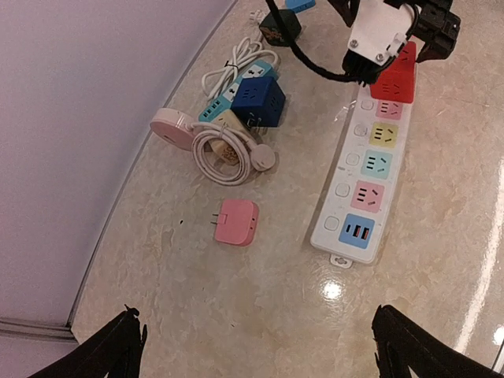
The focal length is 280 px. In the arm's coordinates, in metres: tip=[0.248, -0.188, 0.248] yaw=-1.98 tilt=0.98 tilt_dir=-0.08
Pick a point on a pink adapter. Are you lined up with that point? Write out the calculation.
Pink adapter: pixel (236, 220)
Going straight down, the gripper lands at: (348, 312)
Gap right in the image ~ -0.137 m
Gap up in the image ~ 0.133 m
Image right, in the arm's axes = (cos(yaw), sin(yaw)) = (cos(-1.98), sin(-1.98)) = (-0.398, -0.917)
Image up, in the arm's axes = (-sin(yaw), cos(yaw)) = (0.917, -0.398)
Move = gap right * image right + gap up * image up = -0.137 * (-0.398, -0.917) + 0.133 * (0.917, -0.398) = (0.176, 0.073) m
Goal = tip + move = (0.248, -0.188) + (0.176, 0.073) = (0.424, -0.115) m
Length of the move = sqrt(0.176**2 + 0.073**2) = 0.191 m
Lined up (within 0.02 m)? 0.191 >= 0.02, so no
